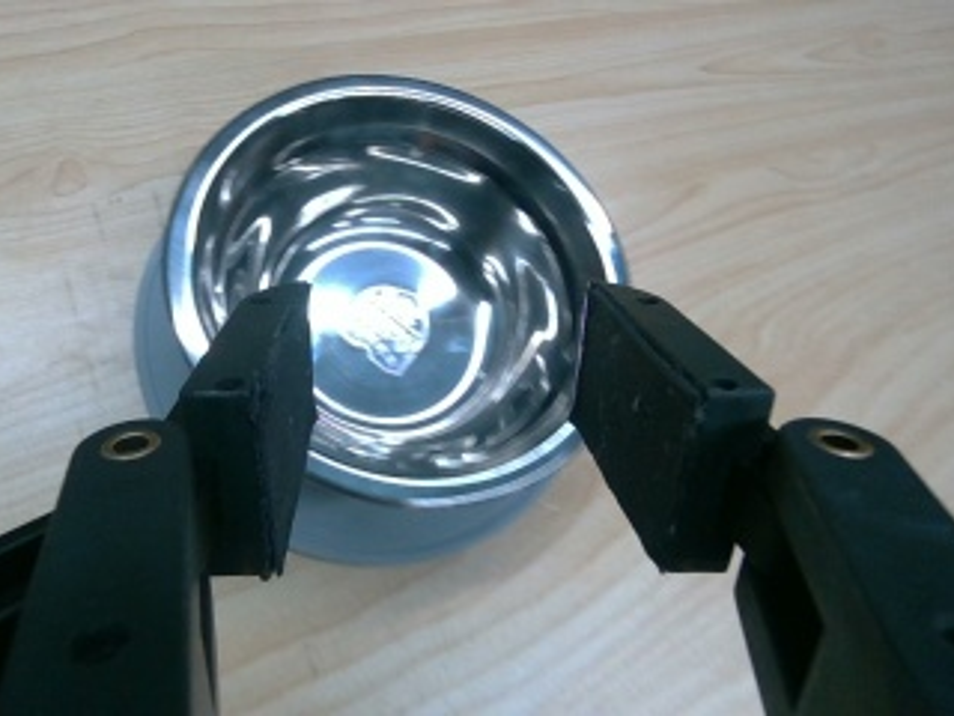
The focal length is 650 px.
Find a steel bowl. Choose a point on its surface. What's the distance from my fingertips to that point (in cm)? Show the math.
Where the fingertips would meet: pixel (437, 330), depth: about 10.8 cm
Steel bowl: pixel (374, 189), depth: about 22.0 cm
Forward = object depth - fingertip depth = 22.0 - 10.8 = 11.2 cm
Right of the fingertips: about -1.6 cm
Down from the fingertips: about -5.3 cm
Straight-line distance = sqrt(forward^2 + right^2 + down^2) = sqrt(11.2^2 + (-1.6)^2 + (-5.3)^2) = 12.5 cm
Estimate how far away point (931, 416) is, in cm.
27.9
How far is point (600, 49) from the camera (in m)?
0.313
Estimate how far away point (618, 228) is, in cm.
27.5
